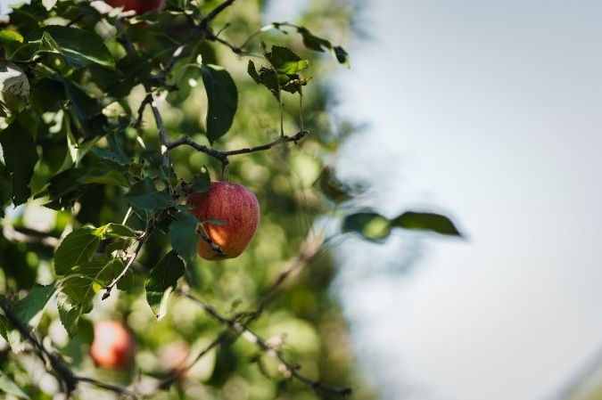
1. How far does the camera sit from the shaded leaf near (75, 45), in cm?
Depth: 90.2 cm.
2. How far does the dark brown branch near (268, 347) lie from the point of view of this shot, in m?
Roughly 1.116 m from the viewpoint.
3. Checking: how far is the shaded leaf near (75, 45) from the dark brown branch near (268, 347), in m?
Looks like 0.391 m.
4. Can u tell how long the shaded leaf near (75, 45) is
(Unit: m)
Best guess, 0.073 m.
